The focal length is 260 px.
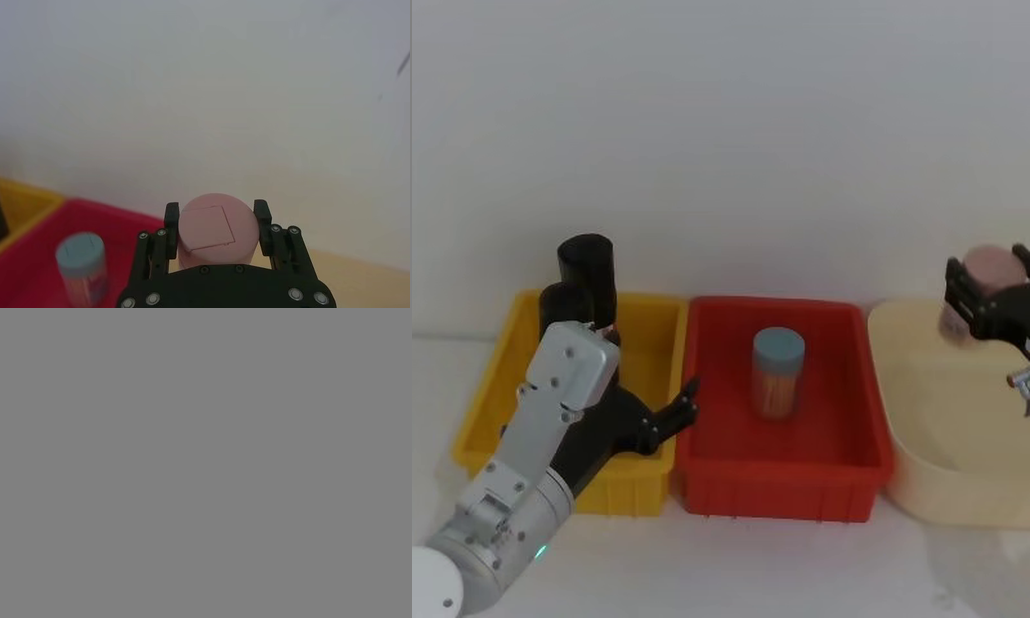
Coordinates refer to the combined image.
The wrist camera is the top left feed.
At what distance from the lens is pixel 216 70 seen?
269 millimetres

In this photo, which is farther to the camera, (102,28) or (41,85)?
(41,85)

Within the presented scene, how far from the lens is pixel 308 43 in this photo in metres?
0.232

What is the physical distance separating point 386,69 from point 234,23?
0.462 ft

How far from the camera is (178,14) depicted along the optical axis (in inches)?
10.01

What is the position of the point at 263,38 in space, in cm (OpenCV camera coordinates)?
(5.6, -10.9, 24.2)

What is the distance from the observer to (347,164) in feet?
0.894

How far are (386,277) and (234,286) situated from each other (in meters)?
0.314

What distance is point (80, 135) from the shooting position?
0.358m

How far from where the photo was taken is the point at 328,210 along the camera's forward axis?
0.303m

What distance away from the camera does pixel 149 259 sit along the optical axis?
0.128 meters

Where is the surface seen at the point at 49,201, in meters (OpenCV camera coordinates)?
(-0.231, 0.070, 0.378)

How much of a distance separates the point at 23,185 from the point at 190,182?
0.270 metres

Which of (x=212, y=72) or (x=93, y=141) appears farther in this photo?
(x=93, y=141)

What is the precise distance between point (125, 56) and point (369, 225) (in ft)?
1.120

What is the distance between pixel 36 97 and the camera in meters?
0.349

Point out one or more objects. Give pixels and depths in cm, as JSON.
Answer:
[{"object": "pink-lidded jar", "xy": [214, 229], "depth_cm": 14.3}]

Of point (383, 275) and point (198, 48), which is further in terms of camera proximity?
point (383, 275)
